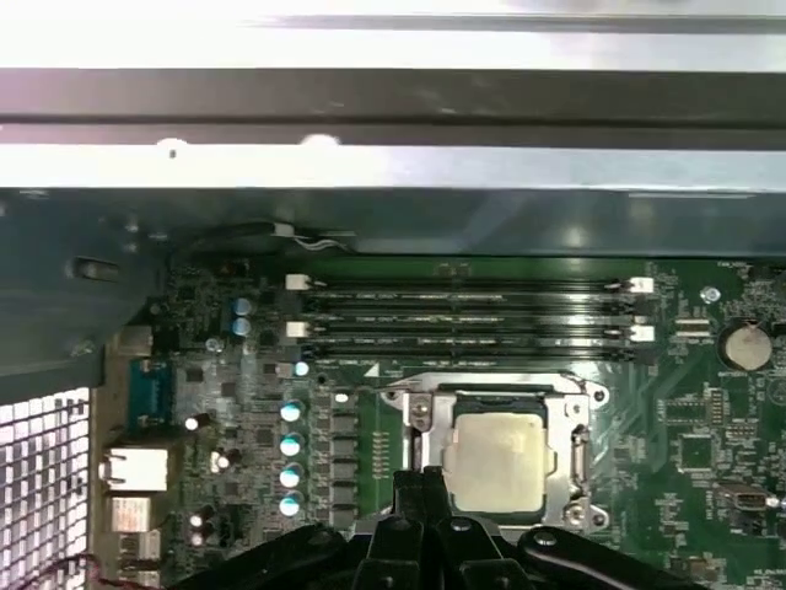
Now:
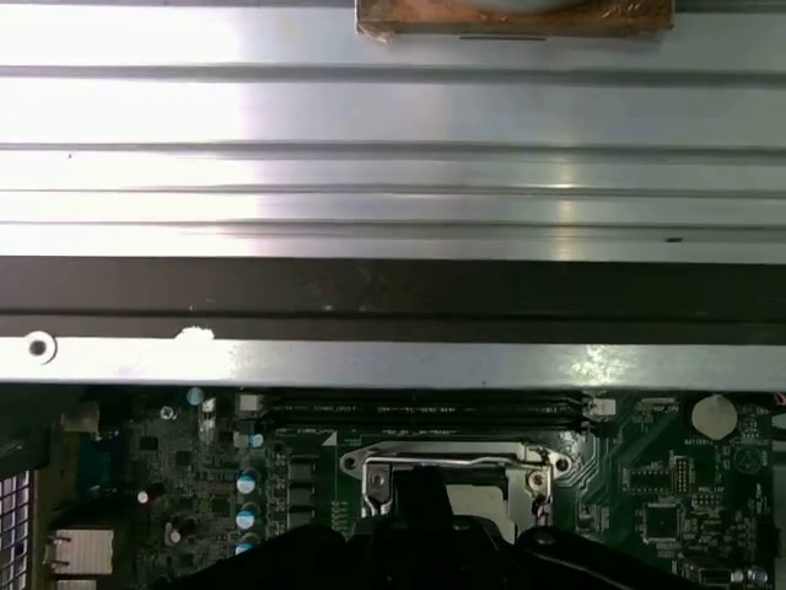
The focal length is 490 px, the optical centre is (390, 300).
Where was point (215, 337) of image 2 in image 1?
[342, 143]
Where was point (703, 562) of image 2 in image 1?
[738, 489]
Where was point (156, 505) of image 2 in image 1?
[203, 434]
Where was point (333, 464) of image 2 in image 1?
[374, 395]
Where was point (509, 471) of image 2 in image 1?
[548, 400]
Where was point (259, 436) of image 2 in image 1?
[304, 365]
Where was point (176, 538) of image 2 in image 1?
[223, 464]
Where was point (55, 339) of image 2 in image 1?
[189, 146]
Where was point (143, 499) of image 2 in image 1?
[191, 426]
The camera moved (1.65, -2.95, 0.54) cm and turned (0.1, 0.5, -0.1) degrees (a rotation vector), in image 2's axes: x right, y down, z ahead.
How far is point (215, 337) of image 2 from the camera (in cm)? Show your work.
Match in image 1: (342, 143)
Lens distortion: small
Corrected for the turn = (342, 143) rotated by (-0.1, -0.5, 0.1) degrees = (338, 144)
Parallax in y = 144 - 337 = -193 px
Pixels from centre = 144 - 300 = -156 px
Depth = (focal length × move down - pixels from centre × move ahead) / parallax = (490 × (-2.95) - (-156) × 0.54) / (-193) = (-1445.5 - (-84.24)) / (-193) = -1361.26 / (-193) = 7.1 cm
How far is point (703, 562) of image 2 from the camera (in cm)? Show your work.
Match in image 1: (738, 489)
Lens distortion: small
Corrected for the turn = (738, 489) rotated by (-0.1, -0.5, 0.1) degrees = (732, 489)
Parallax in y = 489 - 562 = -73 px
Pixels from centre = 489 - 300 = 189 px
Depth = (focal length × move down - pixels from centre × move ahead) / parallax = (490 × (-2.95) - 189 × 0.54) / (-73) = (-1445.5 - 102.06) / (-73) = -1547.56 / (-73) = 21.2 cm
